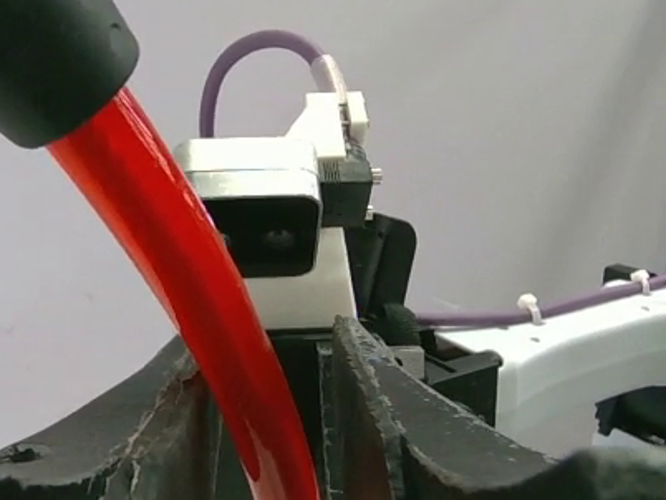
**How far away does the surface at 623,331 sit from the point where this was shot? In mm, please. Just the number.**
384

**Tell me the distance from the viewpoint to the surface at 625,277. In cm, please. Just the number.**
46

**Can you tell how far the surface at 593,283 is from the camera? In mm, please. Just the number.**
758

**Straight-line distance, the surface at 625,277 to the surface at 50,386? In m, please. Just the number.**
0.57

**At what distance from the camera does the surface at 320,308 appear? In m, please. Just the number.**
0.21

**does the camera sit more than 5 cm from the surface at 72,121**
yes

